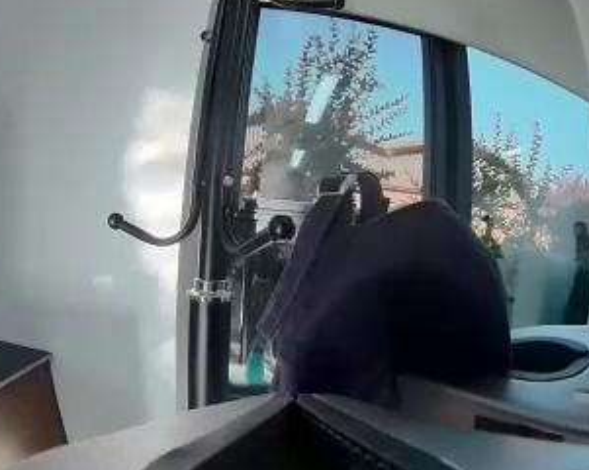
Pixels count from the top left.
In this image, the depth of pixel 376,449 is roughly 6.3 centimeters.
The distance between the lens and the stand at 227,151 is 30.3 centimeters.
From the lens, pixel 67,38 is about 51.3 centimeters away.
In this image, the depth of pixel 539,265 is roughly 101.3 centimeters.
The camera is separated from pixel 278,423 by 8.8 centimeters.
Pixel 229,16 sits 30.7 centimeters from the camera.
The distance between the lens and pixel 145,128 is 53.6 centimeters.
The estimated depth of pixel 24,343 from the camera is 49.3 centimeters.
